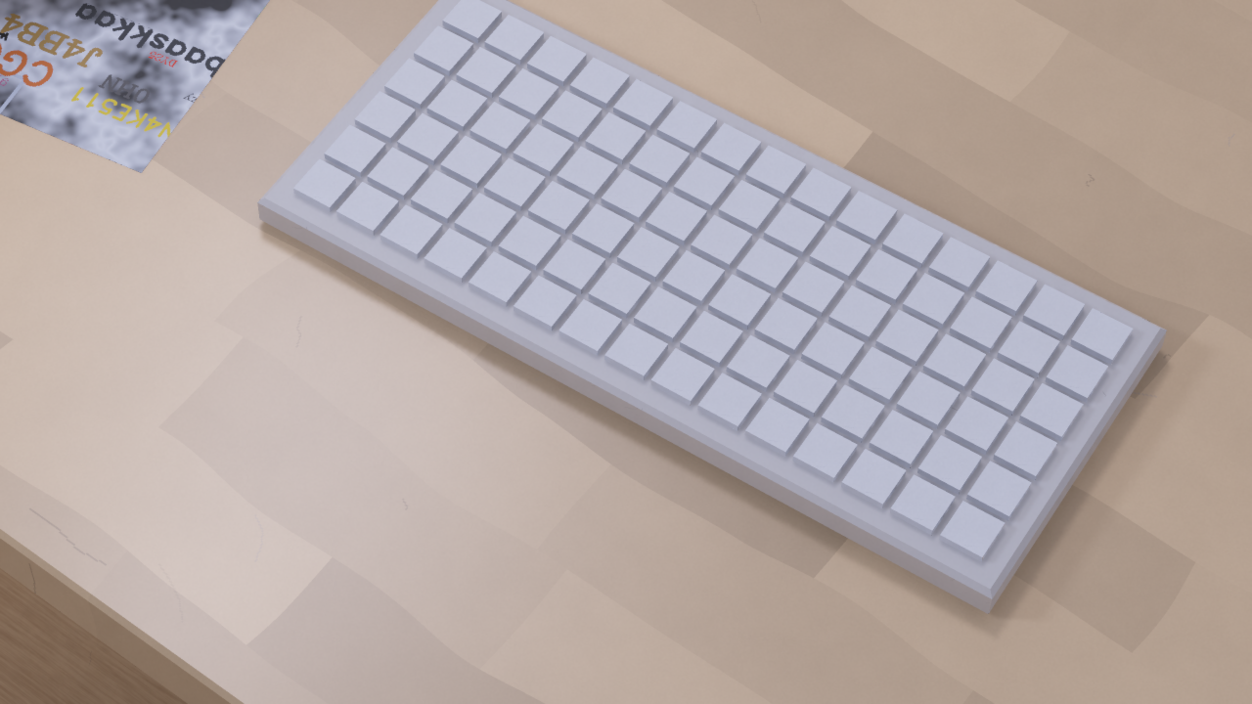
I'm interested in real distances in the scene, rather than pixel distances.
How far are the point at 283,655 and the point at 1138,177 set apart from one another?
36.6cm

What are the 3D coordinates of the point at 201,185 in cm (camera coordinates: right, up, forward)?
(-15.6, 6.1, 108.9)

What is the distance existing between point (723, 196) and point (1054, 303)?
12.6 centimetres

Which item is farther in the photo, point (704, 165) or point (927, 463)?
point (704, 165)

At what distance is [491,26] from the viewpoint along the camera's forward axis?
1.11 metres

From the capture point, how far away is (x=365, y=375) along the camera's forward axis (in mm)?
1043

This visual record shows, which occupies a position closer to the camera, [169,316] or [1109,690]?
[1109,690]

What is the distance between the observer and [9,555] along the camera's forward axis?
1.01 meters

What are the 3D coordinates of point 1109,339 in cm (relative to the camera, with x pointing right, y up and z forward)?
(16.9, 0.4, 103.7)

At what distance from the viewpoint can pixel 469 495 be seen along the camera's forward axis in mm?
1016

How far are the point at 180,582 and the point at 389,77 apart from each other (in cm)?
21.8

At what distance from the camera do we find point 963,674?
0.98 m

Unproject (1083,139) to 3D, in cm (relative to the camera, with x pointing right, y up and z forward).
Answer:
(17.1, 8.0, 111.0)

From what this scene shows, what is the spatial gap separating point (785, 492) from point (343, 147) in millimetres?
211

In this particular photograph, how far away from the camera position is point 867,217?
41.95 inches

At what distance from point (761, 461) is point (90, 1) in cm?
33.0

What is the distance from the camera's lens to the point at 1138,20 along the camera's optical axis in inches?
45.03

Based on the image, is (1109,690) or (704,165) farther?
(704,165)

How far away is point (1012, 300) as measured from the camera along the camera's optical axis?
104.6 centimetres

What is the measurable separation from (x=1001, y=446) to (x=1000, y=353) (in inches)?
1.52

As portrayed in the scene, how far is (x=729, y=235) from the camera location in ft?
3.48
